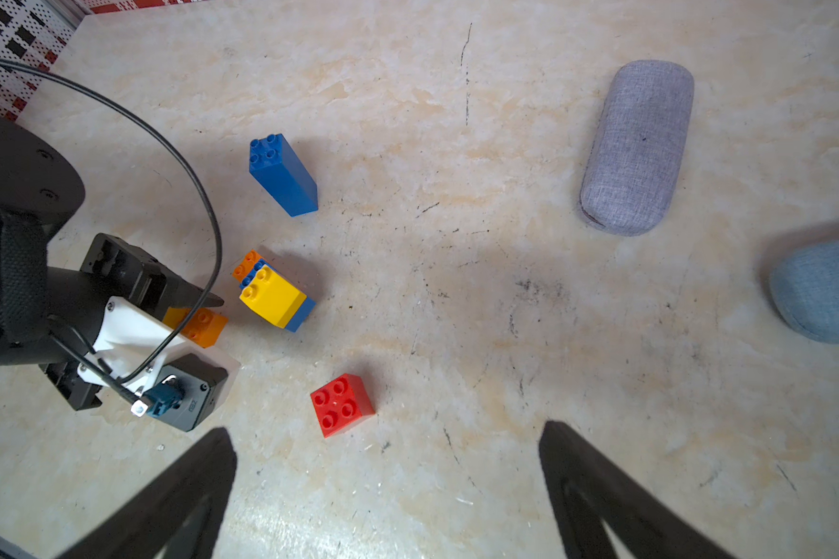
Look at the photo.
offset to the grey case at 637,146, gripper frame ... 20.0 cm right / 5.5 cm up / 21.0 cm forward
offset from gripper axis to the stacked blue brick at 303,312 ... 7.4 cm left / 7.2 cm down
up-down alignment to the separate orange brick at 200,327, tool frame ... 9.5 cm down
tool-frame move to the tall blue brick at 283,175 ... 9.6 cm left / 2.8 cm up / 23.9 cm forward
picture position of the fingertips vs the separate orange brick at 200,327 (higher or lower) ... Lower
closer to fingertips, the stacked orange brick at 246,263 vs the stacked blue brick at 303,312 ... The stacked blue brick
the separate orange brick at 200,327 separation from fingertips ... 27.4 cm
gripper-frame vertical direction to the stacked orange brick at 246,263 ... Down
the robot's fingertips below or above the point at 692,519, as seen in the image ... Above
